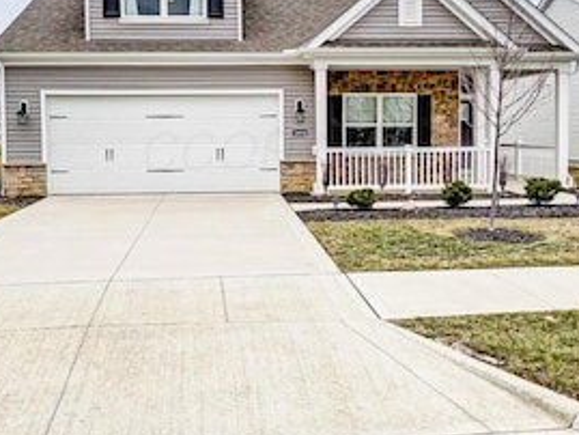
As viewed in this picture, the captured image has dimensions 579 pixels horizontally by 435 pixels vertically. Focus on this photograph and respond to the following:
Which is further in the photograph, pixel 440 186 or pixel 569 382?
pixel 440 186

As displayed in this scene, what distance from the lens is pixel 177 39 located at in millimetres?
14613

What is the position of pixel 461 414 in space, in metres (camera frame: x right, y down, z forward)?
(1.05, 1.18, 4.19)

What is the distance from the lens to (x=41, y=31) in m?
14.7

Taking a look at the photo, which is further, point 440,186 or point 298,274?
point 440,186

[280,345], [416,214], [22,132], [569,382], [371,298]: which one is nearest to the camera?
[569,382]

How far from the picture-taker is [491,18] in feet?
49.9

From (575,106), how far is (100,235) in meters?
18.6

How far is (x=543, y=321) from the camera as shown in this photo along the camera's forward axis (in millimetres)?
5752

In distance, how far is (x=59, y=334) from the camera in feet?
18.2

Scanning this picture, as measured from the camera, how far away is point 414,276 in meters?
7.33

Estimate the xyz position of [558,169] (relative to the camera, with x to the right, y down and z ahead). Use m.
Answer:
(6.12, -1.15, 15.15)

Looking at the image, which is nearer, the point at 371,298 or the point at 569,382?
the point at 569,382

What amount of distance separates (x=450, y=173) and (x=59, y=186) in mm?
8793

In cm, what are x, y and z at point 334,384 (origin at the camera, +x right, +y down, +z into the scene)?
(30, 110, 461)

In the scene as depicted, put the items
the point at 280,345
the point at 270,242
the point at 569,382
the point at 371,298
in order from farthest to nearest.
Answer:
the point at 270,242 → the point at 371,298 → the point at 280,345 → the point at 569,382

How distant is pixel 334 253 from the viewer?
863 cm

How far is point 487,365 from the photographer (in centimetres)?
484

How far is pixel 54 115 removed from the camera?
1449cm

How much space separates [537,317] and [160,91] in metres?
10.7

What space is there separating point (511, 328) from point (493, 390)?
1.18 m

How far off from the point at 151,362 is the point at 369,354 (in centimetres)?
161

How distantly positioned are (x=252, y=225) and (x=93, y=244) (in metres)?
2.64
